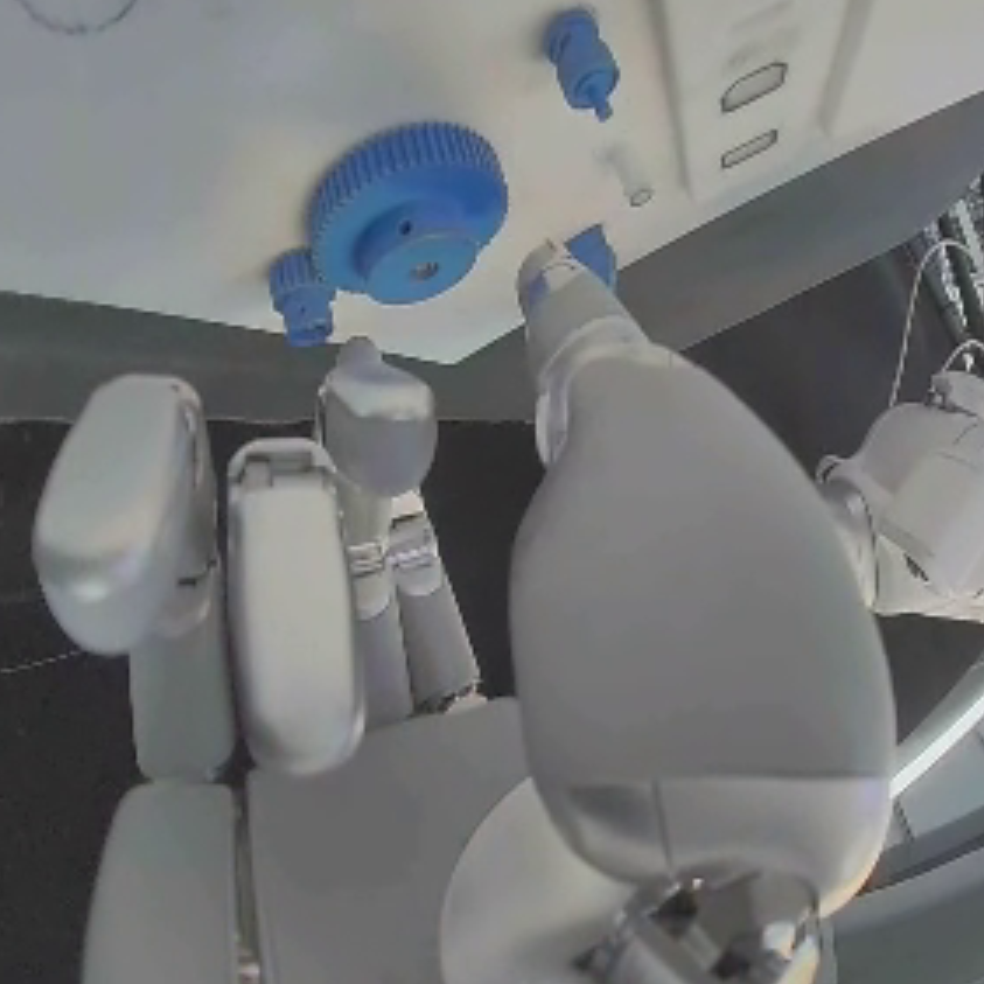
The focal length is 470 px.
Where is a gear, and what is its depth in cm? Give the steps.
Pixel: (407, 218)
Edge pixels: (407, 124), (407, 302)
Size in the image = 302 - 124 = 178 px
Physical size: about 4.6 cm
Distance from the camera = focal length * physical size / size in the image = 470 * 4.6 / 178 = 12.1 cm
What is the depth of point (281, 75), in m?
0.08
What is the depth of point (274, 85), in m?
0.08
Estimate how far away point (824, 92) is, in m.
0.14
